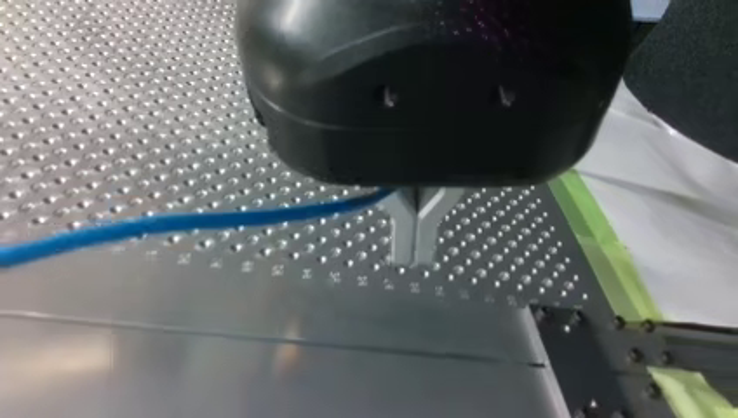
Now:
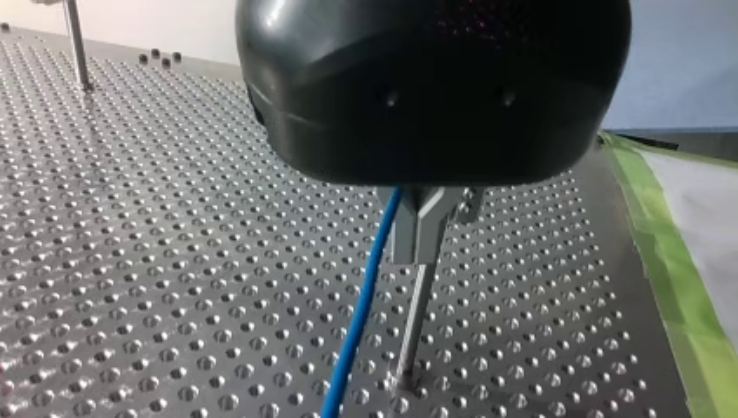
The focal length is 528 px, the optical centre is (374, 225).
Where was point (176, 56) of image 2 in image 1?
out of view
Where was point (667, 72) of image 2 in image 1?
out of view
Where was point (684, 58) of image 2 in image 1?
out of view
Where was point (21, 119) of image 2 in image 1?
out of view
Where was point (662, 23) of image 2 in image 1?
out of view
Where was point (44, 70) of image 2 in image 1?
out of view
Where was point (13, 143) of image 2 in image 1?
out of view
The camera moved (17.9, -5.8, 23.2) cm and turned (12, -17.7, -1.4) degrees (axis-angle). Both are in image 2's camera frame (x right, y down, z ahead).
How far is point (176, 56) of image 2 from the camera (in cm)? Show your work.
Same point in image 1: out of view, so can't triangulate
Depth ≈ 67.9 cm
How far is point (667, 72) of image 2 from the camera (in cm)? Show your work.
Same point in image 1: out of view, so can't triangulate
Depth ≈ 71.8 cm
